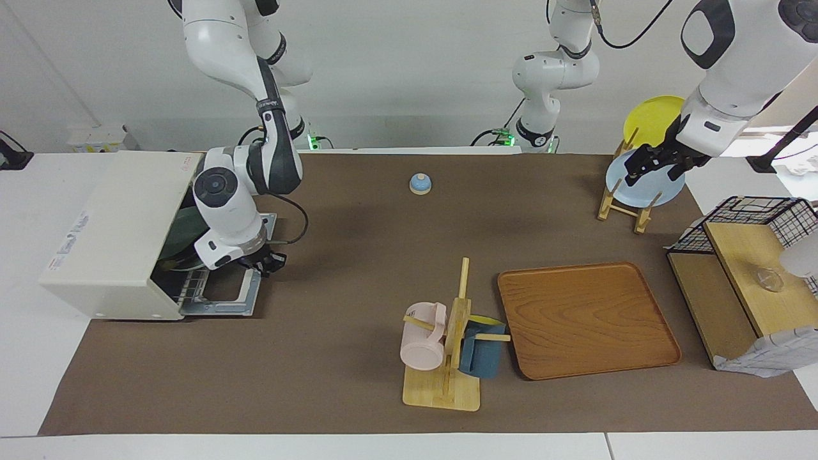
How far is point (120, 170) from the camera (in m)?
0.900
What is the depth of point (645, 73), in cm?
175.5
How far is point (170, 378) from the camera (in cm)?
83.6
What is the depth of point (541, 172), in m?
1.204
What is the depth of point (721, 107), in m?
0.563
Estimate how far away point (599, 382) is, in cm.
84.4
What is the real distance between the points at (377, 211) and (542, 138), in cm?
61.8
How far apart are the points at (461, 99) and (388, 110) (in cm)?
34.2
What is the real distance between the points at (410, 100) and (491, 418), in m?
1.429
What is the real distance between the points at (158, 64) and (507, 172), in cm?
148.2
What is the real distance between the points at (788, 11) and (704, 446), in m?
0.771
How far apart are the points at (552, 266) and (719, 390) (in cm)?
42.5
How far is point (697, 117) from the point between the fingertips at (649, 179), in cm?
20.9
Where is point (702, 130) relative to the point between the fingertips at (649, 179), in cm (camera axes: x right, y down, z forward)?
-4.5, -4.6, -20.0
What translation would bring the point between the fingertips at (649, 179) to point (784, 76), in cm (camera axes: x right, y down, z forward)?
0.5, -9.7, -27.2
